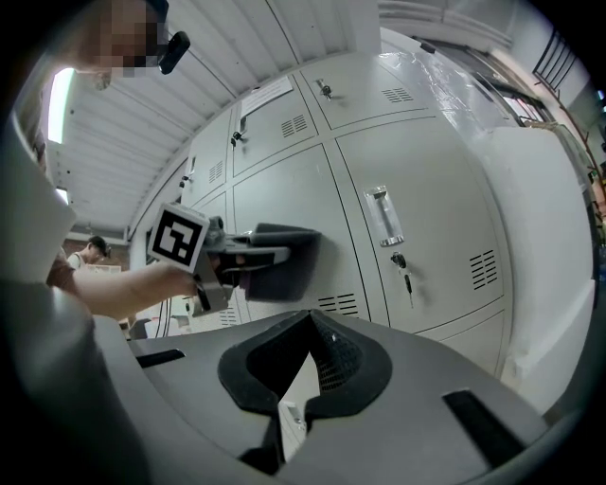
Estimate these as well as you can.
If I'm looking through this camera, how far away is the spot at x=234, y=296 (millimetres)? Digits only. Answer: 319
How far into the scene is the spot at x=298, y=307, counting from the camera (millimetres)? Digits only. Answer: 263
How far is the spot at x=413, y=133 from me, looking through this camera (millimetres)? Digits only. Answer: 218
